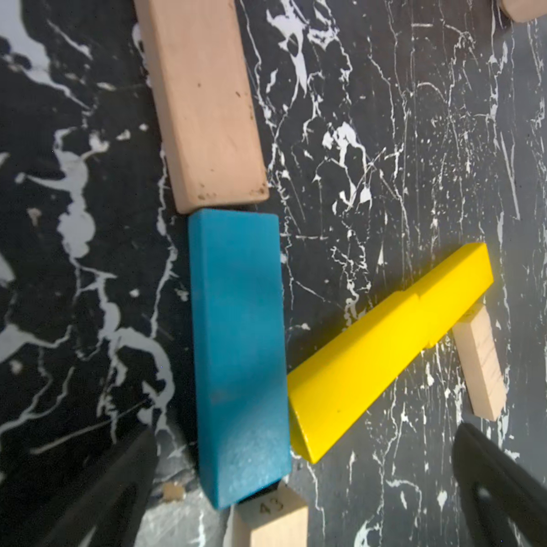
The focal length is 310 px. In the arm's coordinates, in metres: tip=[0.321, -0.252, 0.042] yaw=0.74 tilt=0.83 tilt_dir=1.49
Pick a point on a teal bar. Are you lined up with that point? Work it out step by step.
Teal bar: pixel (238, 355)
Spot straight below the gripper: (276, 421)
Gap right in the picture ≈ -0.014 m
Gap up in the picture ≈ 0.023 m
Picture right, in the arm's axes = (cos(yaw), sin(yaw)) = (cos(0.74), sin(0.74)) = (0.738, 0.674)
Picture up, in the arm's axes = (-sin(yaw), cos(yaw)) = (-0.674, 0.738)
Move = gap right × picture right + gap up × picture up = -0.014 × (0.738, 0.674) + 0.023 × (-0.674, 0.738) = (-0.026, 0.008) m
Target = tip + move = (0.321, -0.252) + (-0.026, 0.008) = (0.295, -0.244) m
Distance to move = √((-0.026)² + 0.008²) = 0.027 m
Lined up (within 0.02 m)? 0.027 ≥ 0.02, so no
